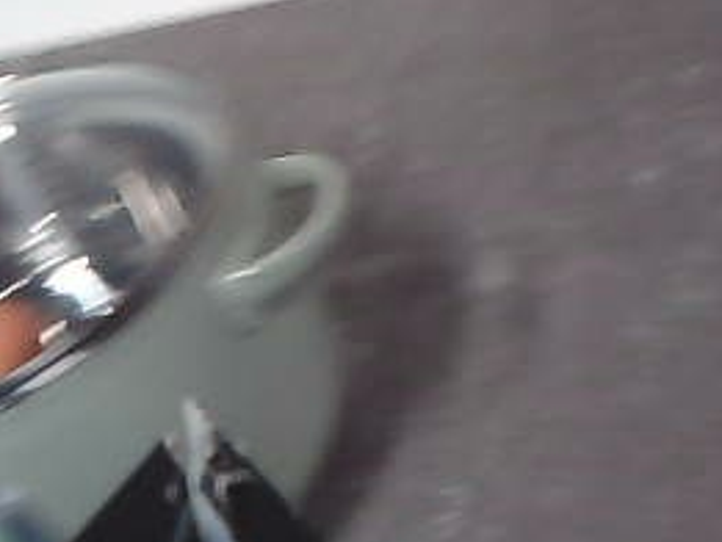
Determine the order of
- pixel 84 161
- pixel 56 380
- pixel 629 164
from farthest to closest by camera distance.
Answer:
1. pixel 629 164
2. pixel 84 161
3. pixel 56 380

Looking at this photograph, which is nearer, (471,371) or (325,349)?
(325,349)

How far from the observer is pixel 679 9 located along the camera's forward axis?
0.683m

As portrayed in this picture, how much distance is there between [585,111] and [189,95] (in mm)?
239

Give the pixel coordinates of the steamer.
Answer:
[23, 358]

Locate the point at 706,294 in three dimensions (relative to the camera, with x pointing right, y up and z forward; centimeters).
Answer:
(13.3, -0.9, 51.1)

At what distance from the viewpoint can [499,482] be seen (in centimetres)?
46.8

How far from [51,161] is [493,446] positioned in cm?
21.4

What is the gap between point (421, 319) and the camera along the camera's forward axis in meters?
0.551

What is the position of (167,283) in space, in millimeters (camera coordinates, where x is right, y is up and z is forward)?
(-61, -4, 391)

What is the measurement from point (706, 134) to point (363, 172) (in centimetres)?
16.7

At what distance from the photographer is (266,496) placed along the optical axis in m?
0.114

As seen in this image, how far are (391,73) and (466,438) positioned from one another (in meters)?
0.301

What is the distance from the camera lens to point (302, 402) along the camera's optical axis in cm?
45.3

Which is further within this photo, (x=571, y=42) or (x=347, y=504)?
(x=571, y=42)

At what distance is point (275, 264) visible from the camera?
40.6 centimetres

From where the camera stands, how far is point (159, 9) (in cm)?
91.2

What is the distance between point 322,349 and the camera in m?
0.471
